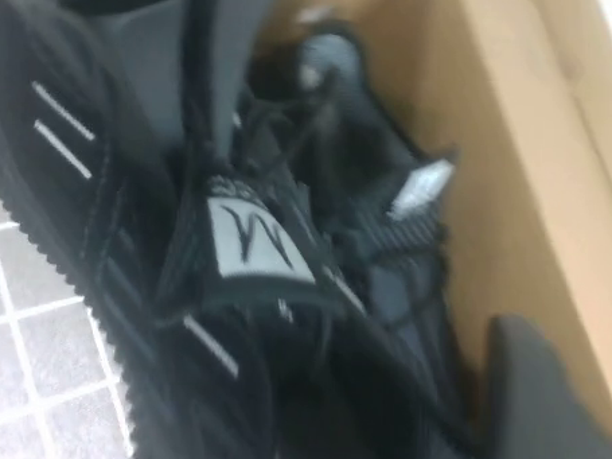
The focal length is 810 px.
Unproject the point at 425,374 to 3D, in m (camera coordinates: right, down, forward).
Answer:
(0.069, 0.084, 0.465)

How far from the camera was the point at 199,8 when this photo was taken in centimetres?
20.9

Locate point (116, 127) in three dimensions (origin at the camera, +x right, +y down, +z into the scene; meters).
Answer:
(-0.053, -0.029, 0.227)

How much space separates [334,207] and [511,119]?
0.11 meters

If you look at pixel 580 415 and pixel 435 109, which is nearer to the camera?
pixel 580 415

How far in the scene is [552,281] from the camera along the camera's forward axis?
1.465 feet

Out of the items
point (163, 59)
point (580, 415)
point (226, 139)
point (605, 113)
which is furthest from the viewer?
point (605, 113)

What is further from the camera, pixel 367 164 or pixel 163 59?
pixel 367 164

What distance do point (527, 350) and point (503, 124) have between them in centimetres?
37.0

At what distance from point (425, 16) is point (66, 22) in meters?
0.31

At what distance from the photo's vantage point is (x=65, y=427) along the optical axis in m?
0.43

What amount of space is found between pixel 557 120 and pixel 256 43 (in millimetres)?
204

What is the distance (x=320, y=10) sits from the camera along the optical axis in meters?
0.47

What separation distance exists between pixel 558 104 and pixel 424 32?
0.12 m

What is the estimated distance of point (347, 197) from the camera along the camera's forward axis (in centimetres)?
43.2

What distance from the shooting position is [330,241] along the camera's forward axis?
0.44 m

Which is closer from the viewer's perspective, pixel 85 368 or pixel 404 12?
pixel 85 368

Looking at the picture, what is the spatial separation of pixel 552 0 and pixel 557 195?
0.20 metres

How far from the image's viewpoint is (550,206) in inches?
17.88

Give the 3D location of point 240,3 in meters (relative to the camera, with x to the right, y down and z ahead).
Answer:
(-0.017, -0.060, 0.215)

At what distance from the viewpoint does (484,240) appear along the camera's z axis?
0.48 meters

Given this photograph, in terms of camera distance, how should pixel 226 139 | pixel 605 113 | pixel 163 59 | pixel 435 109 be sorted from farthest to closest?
pixel 605 113
pixel 435 109
pixel 226 139
pixel 163 59

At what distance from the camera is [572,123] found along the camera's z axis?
55.9 cm
